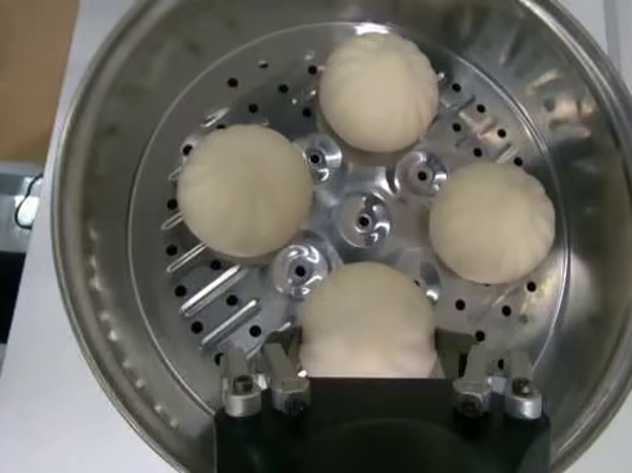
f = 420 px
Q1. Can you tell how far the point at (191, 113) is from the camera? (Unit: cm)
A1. 26.5 cm

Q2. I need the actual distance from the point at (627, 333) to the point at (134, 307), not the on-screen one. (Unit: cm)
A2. 24.8 cm

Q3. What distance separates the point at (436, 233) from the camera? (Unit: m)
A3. 0.248 m

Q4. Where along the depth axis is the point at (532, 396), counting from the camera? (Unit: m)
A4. 0.141 m

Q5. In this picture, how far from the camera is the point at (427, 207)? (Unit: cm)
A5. 26.4 cm

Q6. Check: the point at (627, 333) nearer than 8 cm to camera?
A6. No

